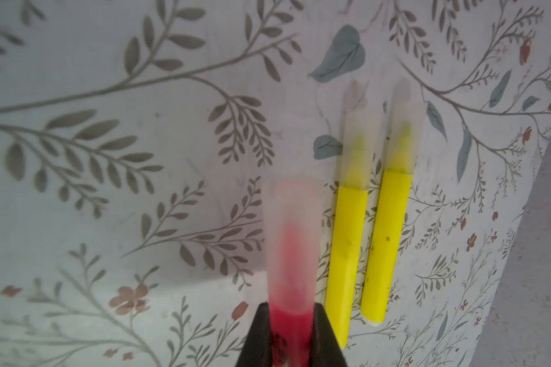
In real life, the pen cap at (362, 119) is about 4 cm long.
The estimated depth of the pen cap at (362, 119) from the camera is 11 cm.
